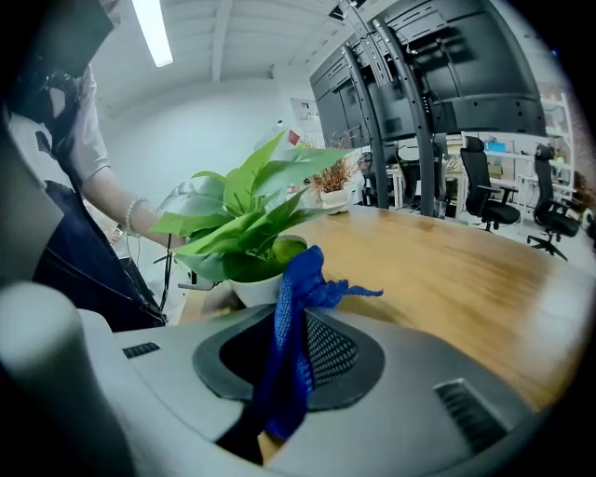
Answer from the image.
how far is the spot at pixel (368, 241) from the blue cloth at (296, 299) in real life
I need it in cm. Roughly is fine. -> Roughly 23 centimetres.
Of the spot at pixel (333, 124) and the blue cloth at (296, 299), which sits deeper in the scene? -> Farther: the spot at pixel (333, 124)
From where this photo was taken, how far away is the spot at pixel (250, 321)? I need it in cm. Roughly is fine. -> That's 8 centimetres.
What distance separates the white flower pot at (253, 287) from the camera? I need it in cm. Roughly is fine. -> Roughly 12 centimetres.
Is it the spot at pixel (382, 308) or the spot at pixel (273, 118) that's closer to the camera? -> The spot at pixel (382, 308) is nearer.
